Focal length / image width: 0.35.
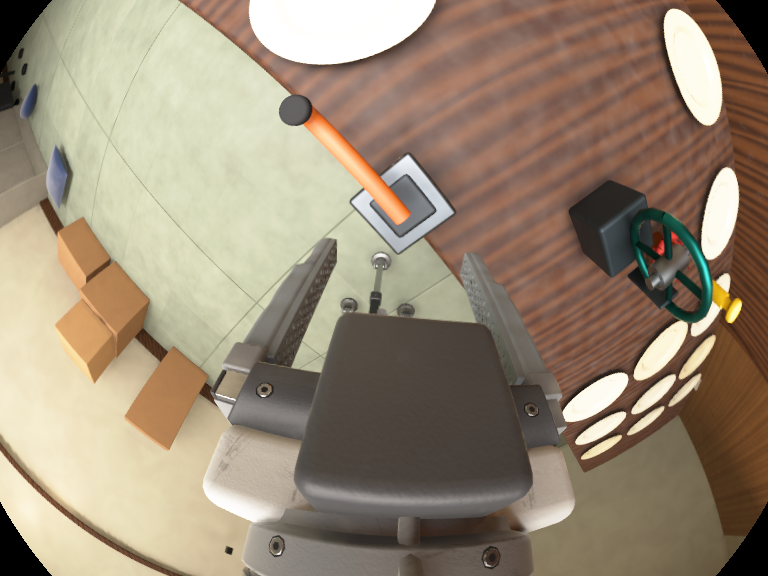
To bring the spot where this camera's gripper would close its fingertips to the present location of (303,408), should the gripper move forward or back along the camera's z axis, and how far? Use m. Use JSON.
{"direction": "back", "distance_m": 0.113}

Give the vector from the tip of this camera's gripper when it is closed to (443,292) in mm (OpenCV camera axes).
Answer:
(302, 44, 1202)

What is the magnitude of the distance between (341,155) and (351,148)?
1.2 centimetres

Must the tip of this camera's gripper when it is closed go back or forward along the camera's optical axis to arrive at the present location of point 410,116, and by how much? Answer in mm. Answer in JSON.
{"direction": "forward", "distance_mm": 133}

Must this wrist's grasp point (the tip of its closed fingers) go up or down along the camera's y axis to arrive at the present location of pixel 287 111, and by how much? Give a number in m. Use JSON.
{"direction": "up", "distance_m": 0.134}

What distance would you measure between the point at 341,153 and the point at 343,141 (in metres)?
0.012

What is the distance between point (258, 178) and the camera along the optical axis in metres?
1.087

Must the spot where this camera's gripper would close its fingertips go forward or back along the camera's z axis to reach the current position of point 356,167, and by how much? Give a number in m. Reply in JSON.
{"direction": "forward", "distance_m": 0.064}

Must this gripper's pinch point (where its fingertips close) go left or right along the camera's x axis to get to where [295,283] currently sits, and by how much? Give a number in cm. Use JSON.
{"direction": "left", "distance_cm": 5.0}

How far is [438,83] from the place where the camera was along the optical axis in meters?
0.271

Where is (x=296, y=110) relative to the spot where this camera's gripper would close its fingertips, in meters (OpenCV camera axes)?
(-0.086, -0.133, 0.018)

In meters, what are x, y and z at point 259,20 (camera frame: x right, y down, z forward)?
(-0.172, -0.371, 0.201)

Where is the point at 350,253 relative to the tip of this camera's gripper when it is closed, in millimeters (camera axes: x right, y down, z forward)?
(-174, -148, 1114)

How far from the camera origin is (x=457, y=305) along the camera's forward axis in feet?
4.624

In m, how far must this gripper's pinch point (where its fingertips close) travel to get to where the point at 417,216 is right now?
0.158

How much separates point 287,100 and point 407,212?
159 millimetres

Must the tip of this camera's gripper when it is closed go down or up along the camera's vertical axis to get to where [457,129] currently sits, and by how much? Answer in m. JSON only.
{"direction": "up", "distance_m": 0.194}

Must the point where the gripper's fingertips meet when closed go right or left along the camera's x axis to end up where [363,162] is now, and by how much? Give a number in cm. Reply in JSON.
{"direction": "left", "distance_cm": 3.0}

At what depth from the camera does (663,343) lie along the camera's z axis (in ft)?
1.612

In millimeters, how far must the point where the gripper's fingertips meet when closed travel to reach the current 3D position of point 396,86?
268
